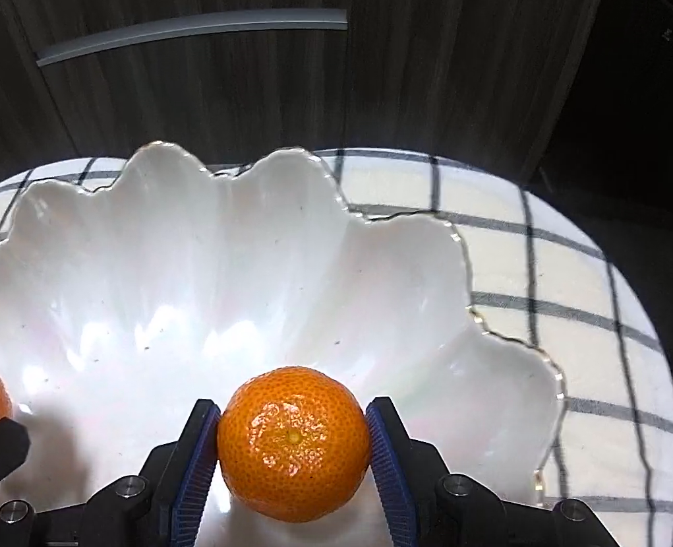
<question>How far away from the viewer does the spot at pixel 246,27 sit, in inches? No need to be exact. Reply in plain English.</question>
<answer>The camera sees the spot at pixel 246,27 at a depth of 22 in.</answer>
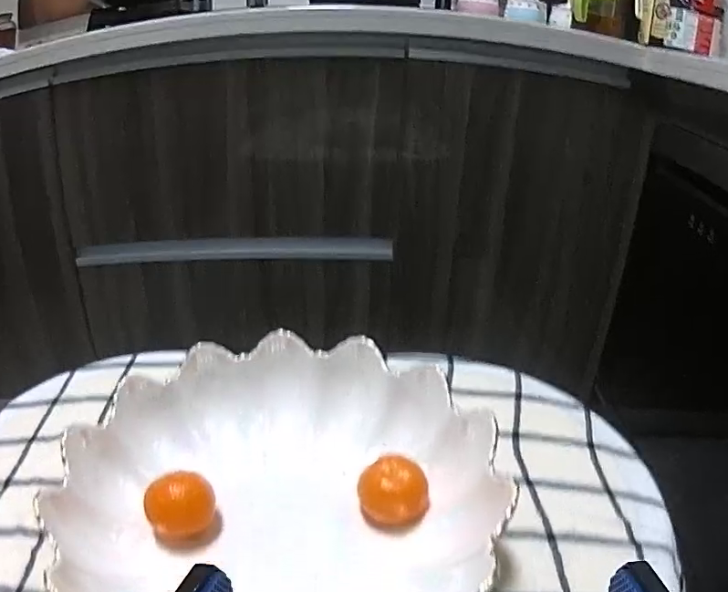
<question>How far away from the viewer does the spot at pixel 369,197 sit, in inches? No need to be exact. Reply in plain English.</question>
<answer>The camera sees the spot at pixel 369,197 at a depth of 36 in.</answer>
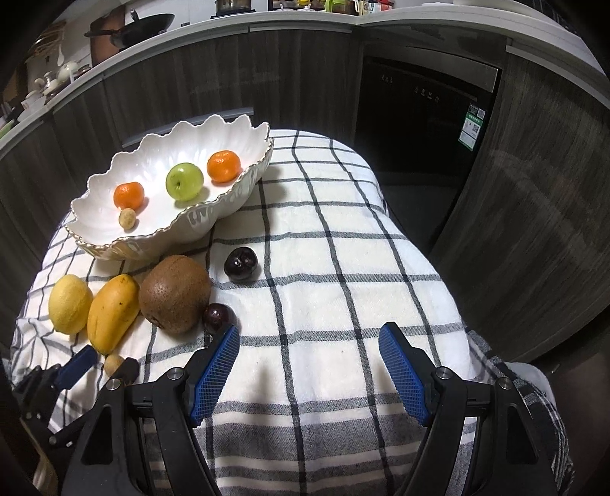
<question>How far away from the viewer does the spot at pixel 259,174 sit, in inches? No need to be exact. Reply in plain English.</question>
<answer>The camera sees the spot at pixel 259,174 at a depth of 9 in.</answer>
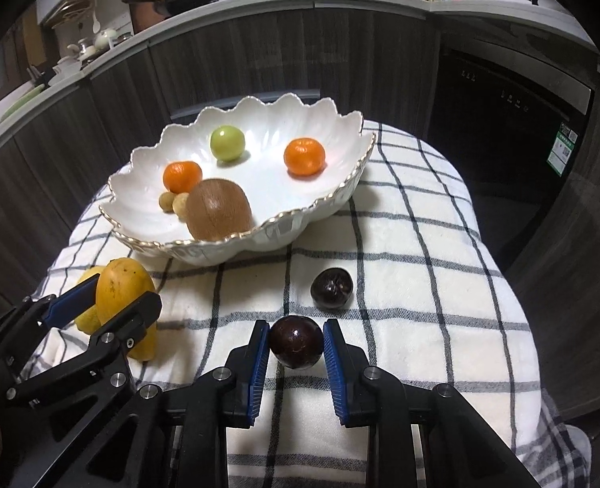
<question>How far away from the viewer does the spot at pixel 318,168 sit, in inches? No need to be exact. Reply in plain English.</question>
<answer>The camera sees the spot at pixel 318,168 at a depth of 10 in.</answer>
